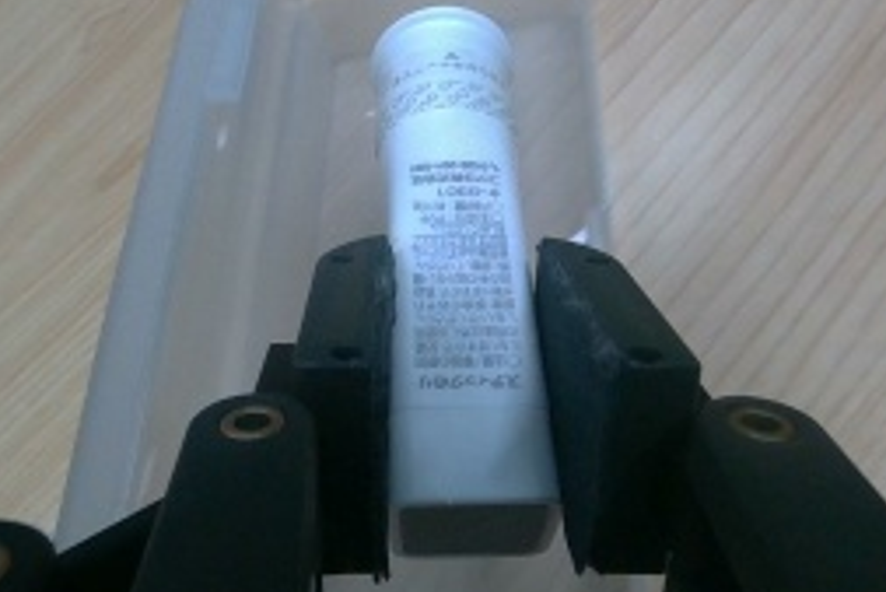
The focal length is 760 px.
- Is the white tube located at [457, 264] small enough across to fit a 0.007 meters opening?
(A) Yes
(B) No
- (B) No
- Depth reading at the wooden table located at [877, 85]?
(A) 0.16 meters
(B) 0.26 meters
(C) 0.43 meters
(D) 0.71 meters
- (A) 0.16 meters
